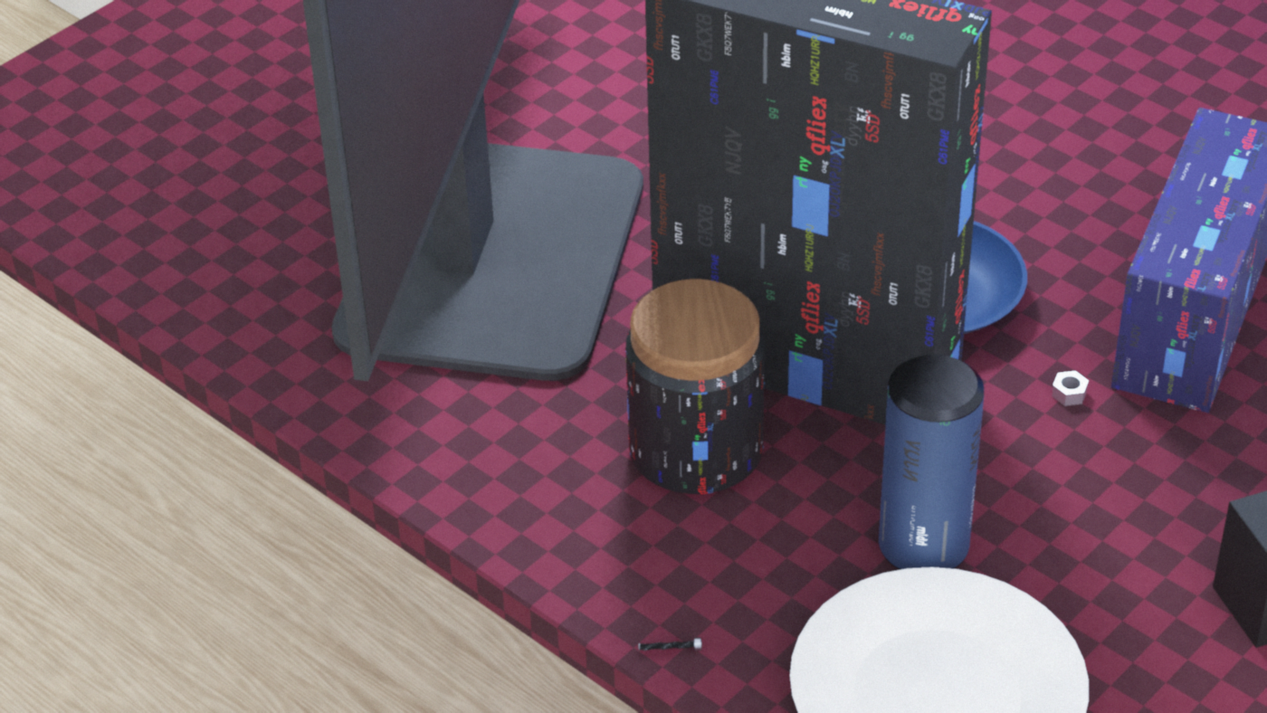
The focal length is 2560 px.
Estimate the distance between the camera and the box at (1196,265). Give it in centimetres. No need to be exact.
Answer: ~154 cm
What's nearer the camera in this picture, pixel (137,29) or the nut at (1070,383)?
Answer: The nut at (1070,383)
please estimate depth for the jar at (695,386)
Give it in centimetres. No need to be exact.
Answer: ~148 cm
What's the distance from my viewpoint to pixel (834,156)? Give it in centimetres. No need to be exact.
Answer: ~146 cm
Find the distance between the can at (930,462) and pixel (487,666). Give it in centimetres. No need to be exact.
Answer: ~116 cm
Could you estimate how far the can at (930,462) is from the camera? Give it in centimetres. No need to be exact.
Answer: ~142 cm
